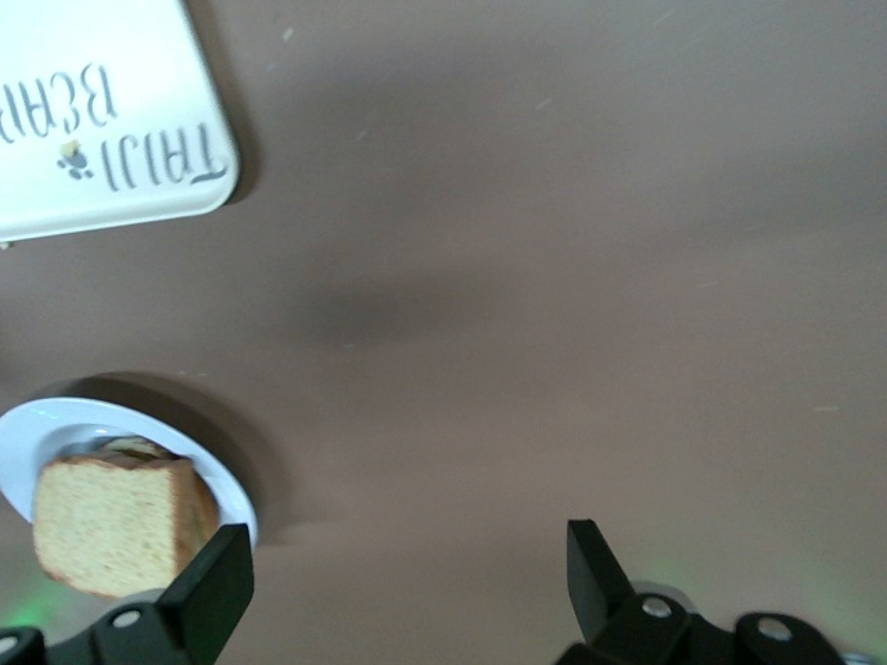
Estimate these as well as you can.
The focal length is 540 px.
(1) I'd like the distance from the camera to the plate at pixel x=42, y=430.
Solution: 16.1 inches, roughly.
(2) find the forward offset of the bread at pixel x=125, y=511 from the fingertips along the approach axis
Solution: 9.2 inches forward.
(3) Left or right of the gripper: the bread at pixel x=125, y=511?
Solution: Left, judging by the image.
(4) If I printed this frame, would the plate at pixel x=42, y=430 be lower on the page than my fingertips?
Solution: No.
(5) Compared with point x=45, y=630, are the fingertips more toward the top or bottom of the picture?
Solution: The fingertips are closer to the top edge than point x=45, y=630.
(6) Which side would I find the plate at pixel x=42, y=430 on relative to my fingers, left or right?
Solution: It's left for the plate at pixel x=42, y=430.
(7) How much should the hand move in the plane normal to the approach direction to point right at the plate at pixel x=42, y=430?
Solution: The in-plane displacement from the gripper axis to the plate at pixel x=42, y=430 amounts to 11.8 inches left and 1.7 inches down.
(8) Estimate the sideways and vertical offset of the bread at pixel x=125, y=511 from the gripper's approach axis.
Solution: The gripper should go 9.1 inches left and 4.1 inches down.
